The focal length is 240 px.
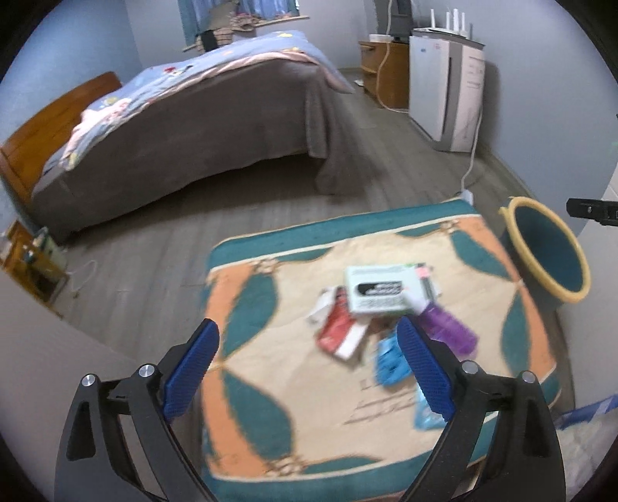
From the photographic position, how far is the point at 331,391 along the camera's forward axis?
0.25m

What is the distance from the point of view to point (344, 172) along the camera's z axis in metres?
0.91

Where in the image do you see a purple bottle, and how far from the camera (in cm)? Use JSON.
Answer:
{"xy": [450, 334], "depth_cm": 24.3}

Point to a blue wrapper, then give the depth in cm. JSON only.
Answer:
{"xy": [390, 361], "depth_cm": 23.9}

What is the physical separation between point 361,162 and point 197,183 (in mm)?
762

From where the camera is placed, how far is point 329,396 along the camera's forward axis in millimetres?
248

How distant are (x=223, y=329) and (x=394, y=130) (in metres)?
1.27

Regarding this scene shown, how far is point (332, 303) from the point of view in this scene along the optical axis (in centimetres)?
29.0

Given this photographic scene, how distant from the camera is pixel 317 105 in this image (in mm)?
607

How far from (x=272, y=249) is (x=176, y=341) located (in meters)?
0.43

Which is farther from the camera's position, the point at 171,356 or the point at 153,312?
the point at 153,312

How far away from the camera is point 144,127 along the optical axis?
62.5 cm

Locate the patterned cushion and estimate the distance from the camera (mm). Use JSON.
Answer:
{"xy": [278, 370], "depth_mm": 275}

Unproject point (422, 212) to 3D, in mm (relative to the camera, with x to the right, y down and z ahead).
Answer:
(202, -76, 389)

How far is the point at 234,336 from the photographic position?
0.31 metres

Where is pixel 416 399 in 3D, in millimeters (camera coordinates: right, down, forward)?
(127, 172, 225)

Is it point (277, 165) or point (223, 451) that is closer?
point (223, 451)

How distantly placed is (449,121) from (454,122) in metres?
0.03

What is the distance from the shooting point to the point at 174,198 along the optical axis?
97.2 centimetres

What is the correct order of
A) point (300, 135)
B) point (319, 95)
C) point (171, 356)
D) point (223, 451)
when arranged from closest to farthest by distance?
point (171, 356) < point (223, 451) < point (319, 95) < point (300, 135)
